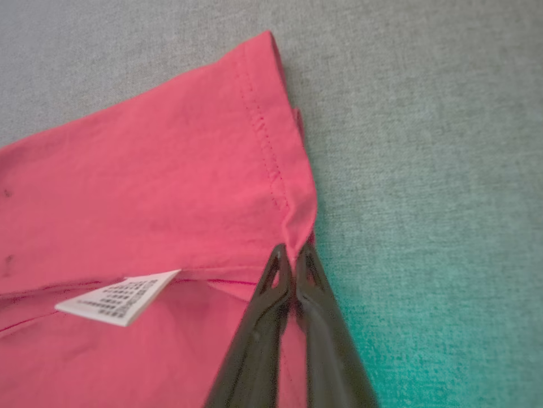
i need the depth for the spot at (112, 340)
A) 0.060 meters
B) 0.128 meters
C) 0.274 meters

B) 0.128 meters

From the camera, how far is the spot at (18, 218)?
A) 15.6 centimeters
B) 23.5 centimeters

A) 15.6 centimeters

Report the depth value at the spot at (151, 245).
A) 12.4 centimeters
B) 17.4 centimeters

A) 12.4 centimeters

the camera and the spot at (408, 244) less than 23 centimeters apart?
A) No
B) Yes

B) Yes

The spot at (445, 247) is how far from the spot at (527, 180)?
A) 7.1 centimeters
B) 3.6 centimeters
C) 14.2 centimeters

B) 3.6 centimeters

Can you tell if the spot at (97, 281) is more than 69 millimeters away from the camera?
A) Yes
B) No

A) Yes

